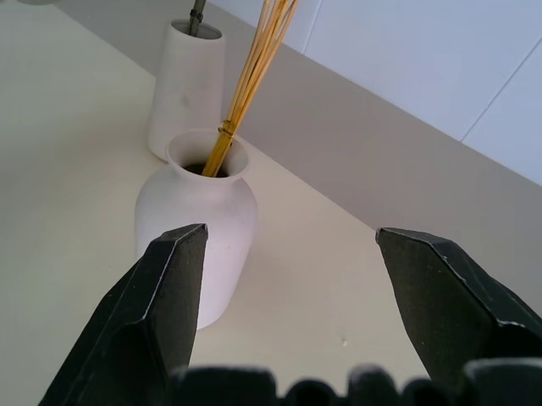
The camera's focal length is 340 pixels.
- Which one is closer to the lens, point (347, 216) or point (152, 270), in this image?
(1) point (152, 270)
(2) point (347, 216)
- 1
- please estimate depth for point (481, 320)
(1) 3.3 centimetres
(2) 11.0 centimetres
(3) 1.8 centimetres
(4) 6.0 centimetres
- 4
- From this vantage point, how far off is point (248, 88)?
(1) 31.8 centimetres
(2) 55.7 centimetres
(3) 97.6 centimetres
(4) 18.2 centimetres
- 4
